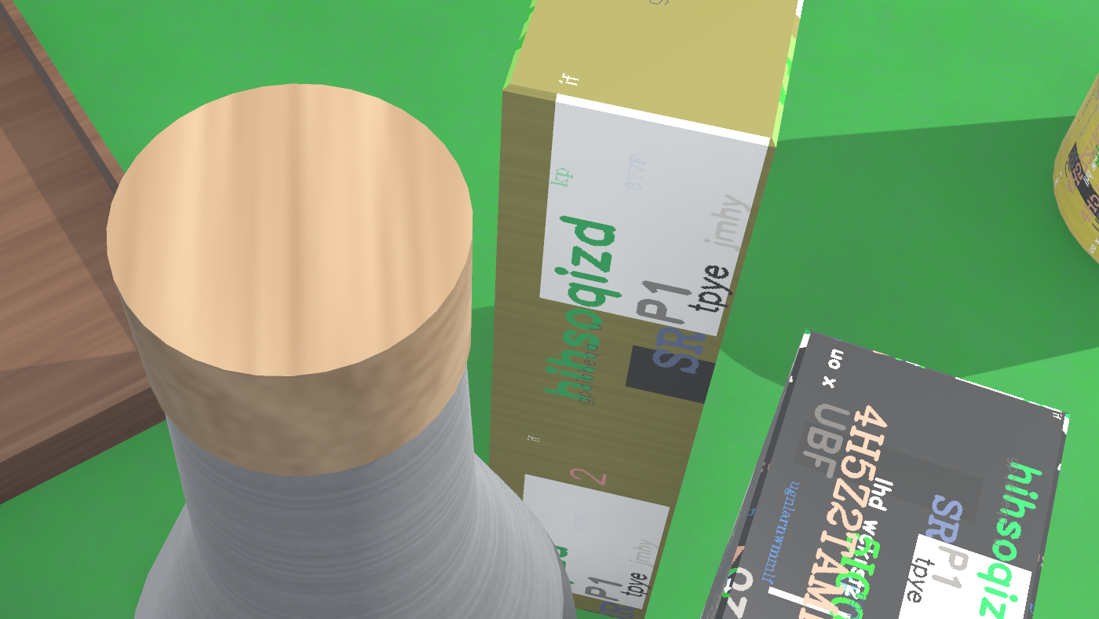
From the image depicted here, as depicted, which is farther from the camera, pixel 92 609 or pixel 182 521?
pixel 92 609

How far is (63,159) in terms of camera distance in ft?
1.349

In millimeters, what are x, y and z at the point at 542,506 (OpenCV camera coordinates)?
(-2, 41, 309)

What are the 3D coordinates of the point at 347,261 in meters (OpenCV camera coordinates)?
(-0.016, -0.004, 0.121)

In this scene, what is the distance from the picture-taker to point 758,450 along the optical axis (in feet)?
1.233

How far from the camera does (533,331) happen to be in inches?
10.00

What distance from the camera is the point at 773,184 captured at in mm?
423

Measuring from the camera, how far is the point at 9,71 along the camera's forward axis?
1.402 feet

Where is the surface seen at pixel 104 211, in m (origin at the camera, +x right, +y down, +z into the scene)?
(-0.120, -0.026, 0.402)

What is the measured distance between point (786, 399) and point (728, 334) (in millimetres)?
199

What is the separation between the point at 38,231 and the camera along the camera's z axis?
15.65 inches

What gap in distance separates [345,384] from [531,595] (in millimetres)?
74

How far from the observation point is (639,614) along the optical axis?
344 millimetres

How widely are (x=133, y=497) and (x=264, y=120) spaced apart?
0.824 feet

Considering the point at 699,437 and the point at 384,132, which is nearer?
the point at 384,132

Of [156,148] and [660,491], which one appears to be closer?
[156,148]

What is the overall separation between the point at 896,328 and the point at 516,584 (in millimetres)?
241

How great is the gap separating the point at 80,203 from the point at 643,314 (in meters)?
0.217

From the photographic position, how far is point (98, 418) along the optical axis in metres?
0.354

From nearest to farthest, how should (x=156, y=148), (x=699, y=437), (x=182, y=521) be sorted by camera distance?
1. (x=156, y=148)
2. (x=182, y=521)
3. (x=699, y=437)

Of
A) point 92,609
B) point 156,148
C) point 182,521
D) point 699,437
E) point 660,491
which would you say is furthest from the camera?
point 699,437

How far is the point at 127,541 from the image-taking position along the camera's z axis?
35.4cm

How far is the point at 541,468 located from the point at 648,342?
56 mm
